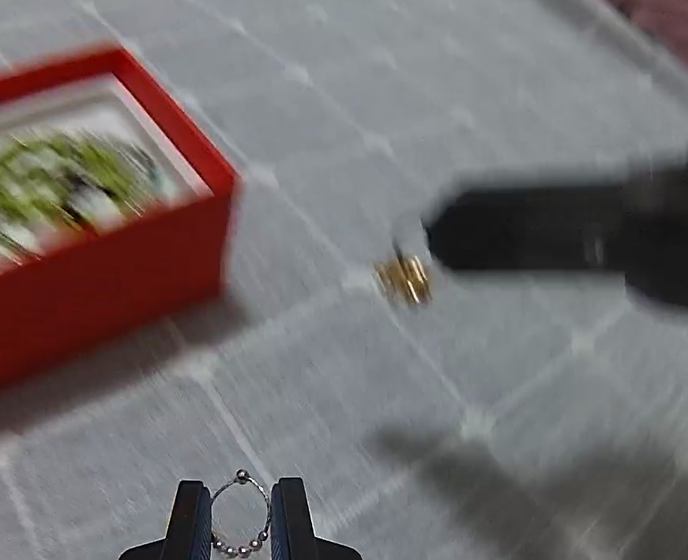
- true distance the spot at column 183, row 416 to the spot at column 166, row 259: 50 millimetres
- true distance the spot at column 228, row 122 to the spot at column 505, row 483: 205 millimetres
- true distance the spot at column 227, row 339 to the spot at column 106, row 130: 89 millimetres
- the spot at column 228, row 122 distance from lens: 272 millimetres
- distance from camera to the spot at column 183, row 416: 171 millimetres
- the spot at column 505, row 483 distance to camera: 181 millimetres
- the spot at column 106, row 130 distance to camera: 191 millimetres
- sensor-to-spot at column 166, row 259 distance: 171 millimetres
